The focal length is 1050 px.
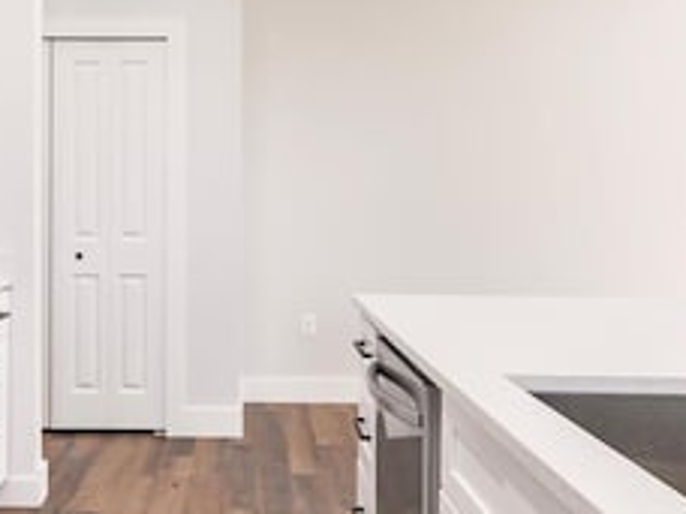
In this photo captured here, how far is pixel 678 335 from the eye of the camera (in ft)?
7.27

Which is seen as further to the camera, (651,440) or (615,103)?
(615,103)

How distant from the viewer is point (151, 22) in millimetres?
5044

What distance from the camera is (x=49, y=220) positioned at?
505cm

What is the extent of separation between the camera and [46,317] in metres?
5.03

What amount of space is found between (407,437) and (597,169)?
4.49 metres

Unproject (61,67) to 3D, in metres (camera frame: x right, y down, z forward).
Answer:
(-1.38, -0.93, 5.01)

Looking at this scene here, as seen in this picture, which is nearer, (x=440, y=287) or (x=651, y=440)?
(x=651, y=440)

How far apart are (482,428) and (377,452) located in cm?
104

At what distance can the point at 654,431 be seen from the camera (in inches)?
67.8

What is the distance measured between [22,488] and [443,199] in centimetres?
316

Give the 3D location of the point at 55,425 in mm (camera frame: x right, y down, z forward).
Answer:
(-1418, 825, 5088)

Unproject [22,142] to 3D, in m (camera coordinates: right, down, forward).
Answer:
(-1.19, -0.43, 3.80)

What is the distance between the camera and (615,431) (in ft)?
5.68

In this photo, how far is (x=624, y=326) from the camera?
2.37 meters

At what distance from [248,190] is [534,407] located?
4679mm

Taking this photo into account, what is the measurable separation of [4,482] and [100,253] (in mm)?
1536

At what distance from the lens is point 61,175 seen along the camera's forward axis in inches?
198

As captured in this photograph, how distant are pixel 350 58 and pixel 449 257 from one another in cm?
129

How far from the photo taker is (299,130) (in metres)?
6.04
